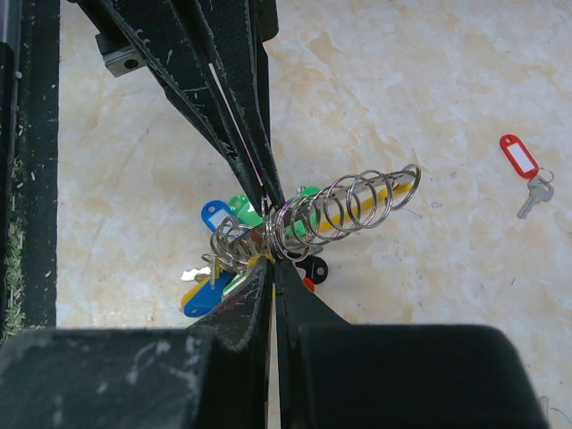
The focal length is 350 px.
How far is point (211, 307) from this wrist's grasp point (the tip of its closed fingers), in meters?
0.108

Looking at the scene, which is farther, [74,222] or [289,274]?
[74,222]

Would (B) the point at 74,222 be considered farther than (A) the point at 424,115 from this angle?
No

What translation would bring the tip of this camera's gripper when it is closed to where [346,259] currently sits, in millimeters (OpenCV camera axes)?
(53, 14, 135)

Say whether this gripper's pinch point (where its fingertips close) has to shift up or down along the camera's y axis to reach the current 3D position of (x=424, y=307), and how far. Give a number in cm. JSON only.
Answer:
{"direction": "down", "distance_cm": 5.3}

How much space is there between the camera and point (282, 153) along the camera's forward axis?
0.305 metres

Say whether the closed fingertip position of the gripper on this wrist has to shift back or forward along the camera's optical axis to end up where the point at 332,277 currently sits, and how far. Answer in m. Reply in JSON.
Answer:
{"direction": "forward", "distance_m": 0.128}

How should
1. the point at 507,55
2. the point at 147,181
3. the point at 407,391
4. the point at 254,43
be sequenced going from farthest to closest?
the point at 507,55 > the point at 147,181 > the point at 254,43 > the point at 407,391

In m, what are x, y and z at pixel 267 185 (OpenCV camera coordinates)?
(-0.007, -0.012, 0.137)

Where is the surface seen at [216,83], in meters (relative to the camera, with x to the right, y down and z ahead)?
(-0.023, -0.045, 0.118)

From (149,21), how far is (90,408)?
0.107 meters

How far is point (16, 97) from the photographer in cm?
30.4

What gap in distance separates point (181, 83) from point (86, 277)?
0.651ft

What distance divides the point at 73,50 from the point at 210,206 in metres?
0.193

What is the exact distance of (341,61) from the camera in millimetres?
346

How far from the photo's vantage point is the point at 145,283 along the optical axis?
0.843 feet

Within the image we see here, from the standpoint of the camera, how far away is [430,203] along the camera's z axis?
31.0 centimetres

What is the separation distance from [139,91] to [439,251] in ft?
0.964

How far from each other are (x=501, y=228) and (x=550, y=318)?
83 millimetres

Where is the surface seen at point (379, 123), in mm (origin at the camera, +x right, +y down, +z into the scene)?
(88, -88, 329)

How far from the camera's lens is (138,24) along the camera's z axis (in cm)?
10.3

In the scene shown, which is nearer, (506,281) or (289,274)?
(289,274)

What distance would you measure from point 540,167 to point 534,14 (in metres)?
0.208

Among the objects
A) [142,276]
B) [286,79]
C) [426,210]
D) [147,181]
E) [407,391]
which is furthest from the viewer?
[286,79]

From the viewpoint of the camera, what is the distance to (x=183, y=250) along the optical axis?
0.879 feet

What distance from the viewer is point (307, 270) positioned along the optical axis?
0.269 metres

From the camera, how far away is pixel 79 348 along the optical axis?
0.033m
